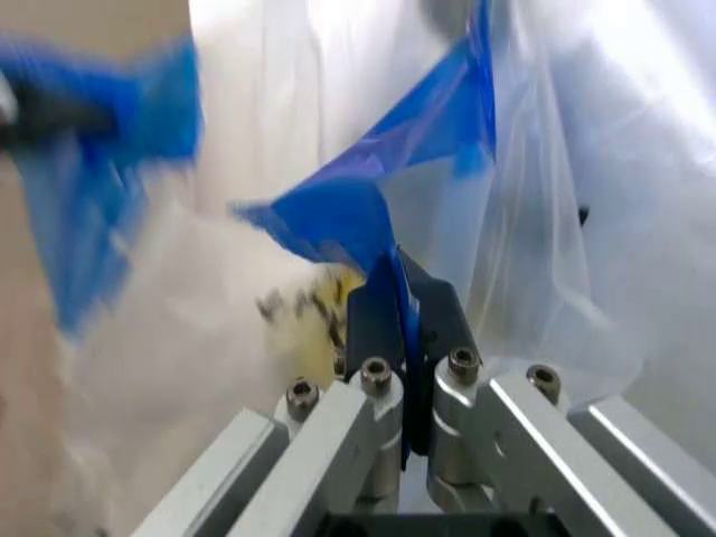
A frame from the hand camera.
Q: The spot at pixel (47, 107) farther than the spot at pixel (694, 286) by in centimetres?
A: 4.0
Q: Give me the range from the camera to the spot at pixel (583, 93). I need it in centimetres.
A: 13.9
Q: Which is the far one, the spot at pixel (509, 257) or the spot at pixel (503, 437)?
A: spot at pixel (509, 257)
